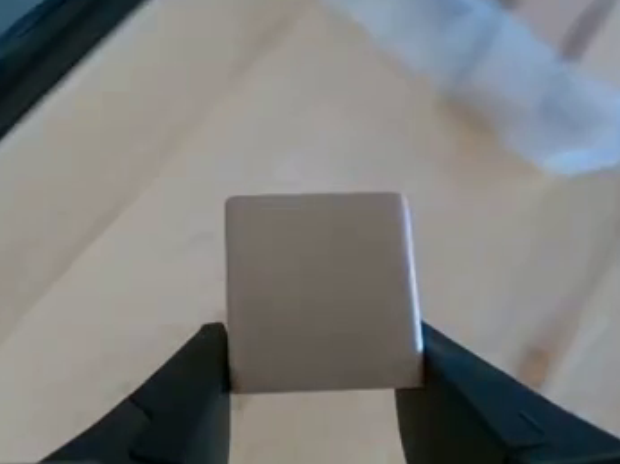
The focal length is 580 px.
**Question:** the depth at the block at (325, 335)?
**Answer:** 86mm

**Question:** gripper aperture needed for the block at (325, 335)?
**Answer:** 28mm

